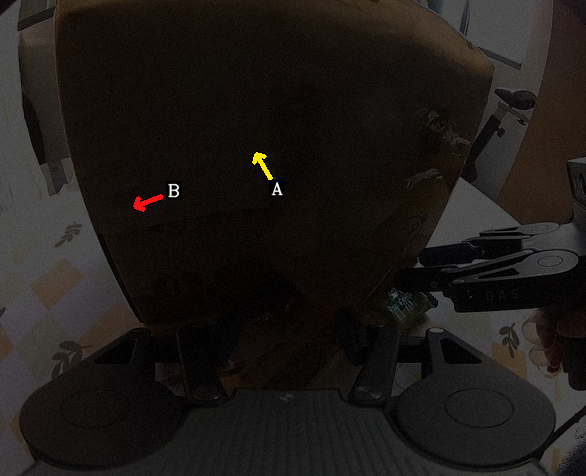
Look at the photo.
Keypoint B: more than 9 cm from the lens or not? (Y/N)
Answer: Y
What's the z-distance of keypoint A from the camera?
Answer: 13.0 cm
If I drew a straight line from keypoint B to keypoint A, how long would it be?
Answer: 6.7 cm
